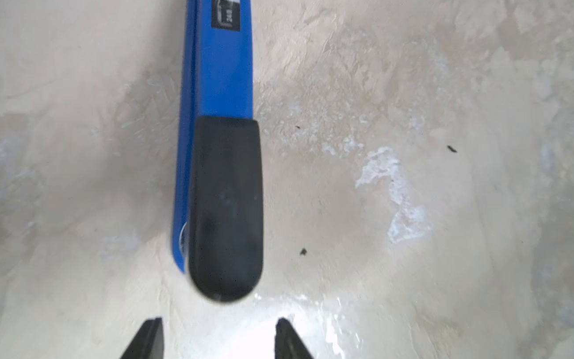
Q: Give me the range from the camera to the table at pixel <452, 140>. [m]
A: 0.22 meters
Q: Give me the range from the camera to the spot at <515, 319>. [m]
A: 0.24 meters
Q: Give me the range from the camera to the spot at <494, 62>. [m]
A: 0.24 meters
